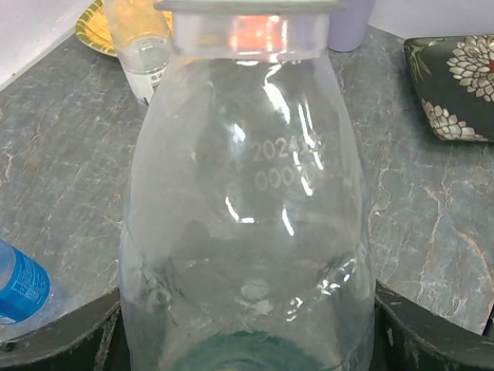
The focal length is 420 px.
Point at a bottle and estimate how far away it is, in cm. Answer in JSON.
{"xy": [138, 28], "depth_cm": 42.0}
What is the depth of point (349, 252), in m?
0.085
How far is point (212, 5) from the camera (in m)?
0.071
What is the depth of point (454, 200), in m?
0.494
